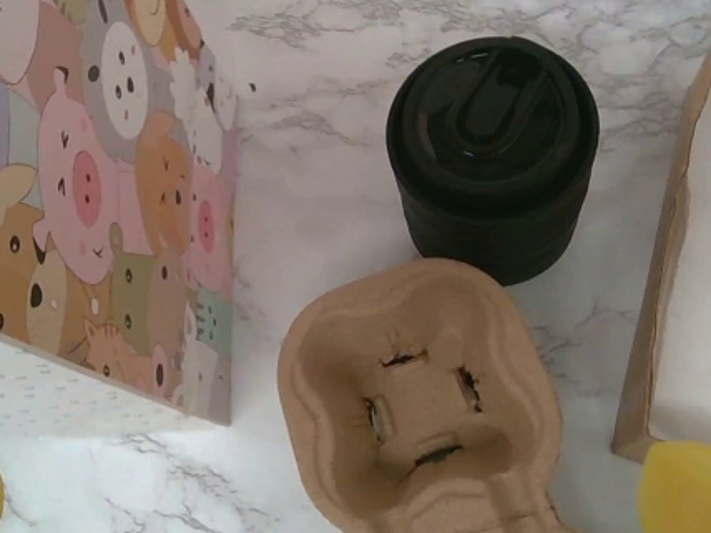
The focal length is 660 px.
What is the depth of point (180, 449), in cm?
34.0
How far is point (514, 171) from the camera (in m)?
0.263
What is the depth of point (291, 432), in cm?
26.7
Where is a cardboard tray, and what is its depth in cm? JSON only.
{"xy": [668, 248], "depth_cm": 28.5}
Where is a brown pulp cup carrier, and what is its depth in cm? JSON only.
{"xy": [449, 432], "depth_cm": 28.8}
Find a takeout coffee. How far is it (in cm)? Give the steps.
Pixel: (494, 148)
Edge pixels: (388, 120), (588, 186)
Size in pixels = sqrt((588 - 388)^2 + (186 - 120)^2) = 211 px
Physical size: about 8.9 cm
Depth = focal length * physical size / size in pixels = 660 * 8.9 / 211 = 27.8 cm
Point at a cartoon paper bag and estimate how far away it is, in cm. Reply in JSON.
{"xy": [19, 115], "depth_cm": 18.6}
